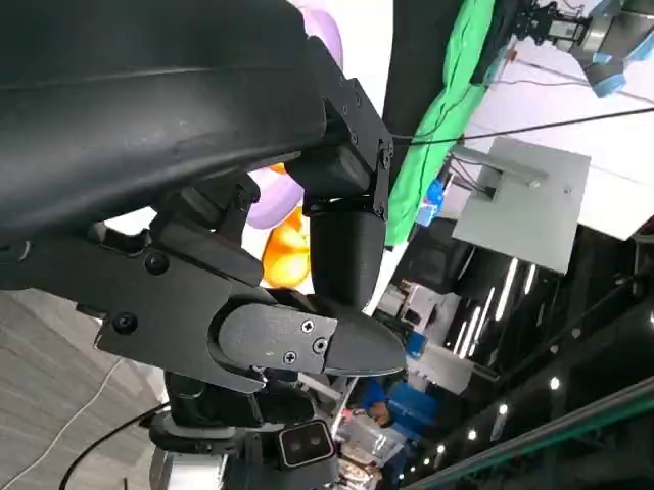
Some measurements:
Measured point to point, the surface at (529, 383) and the bun near (288, 250) are 4.36 meters apart.
Relative to the camera, the bun near (288, 250) sits at a depth of 0.47 meters.
The camera sees the surface at (527, 449) at a depth of 3.55 meters.
The image puts the surface at (558, 207) at a depth of 1.30 meters.
Of the two, the surface at (446, 137) and the surface at (421, 366), the one nearest the camera is the surface at (446, 137).
In this photo, of the surface at (435, 457) and the surface at (529, 383), the one closer to the camera is the surface at (529, 383).
The scene depth at the surface at (529, 125) is 1.92 meters.
Going straight from the surface at (421, 366) to the surface at (558, 207) covers 4.79 meters.
